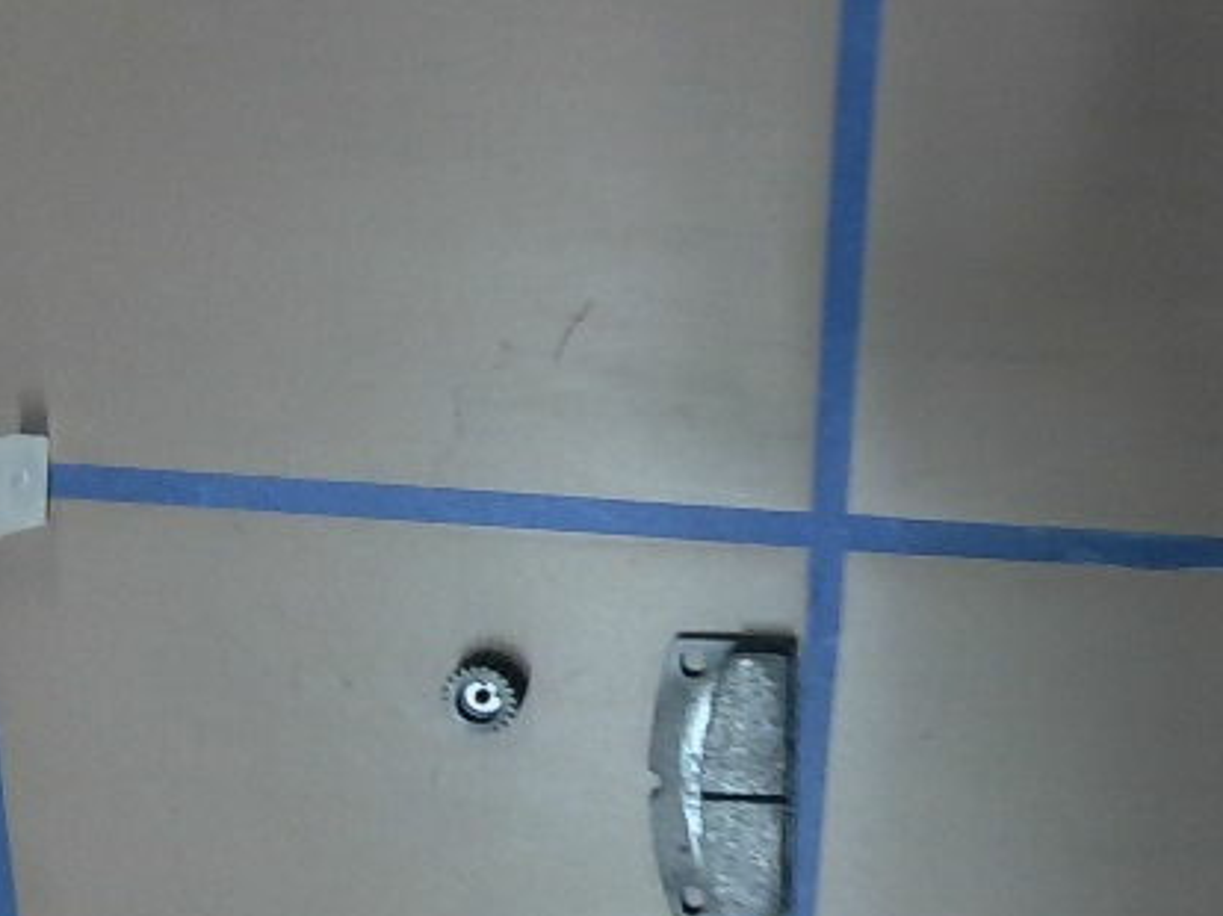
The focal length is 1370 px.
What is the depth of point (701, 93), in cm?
33.9
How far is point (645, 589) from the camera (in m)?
0.376
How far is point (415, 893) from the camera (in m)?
0.407
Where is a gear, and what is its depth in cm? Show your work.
Position in the image: (488, 684)
Edge pixels: (450, 678), (520, 701)
Size in the image = √((520 − 450)² + (701 − 678)²) = 74 px
Physical size ≈ 2.0 cm
Distance from the camera = focal length × physical size / size in the image = 1370 × 2.0 / 74 = 37.0 cm
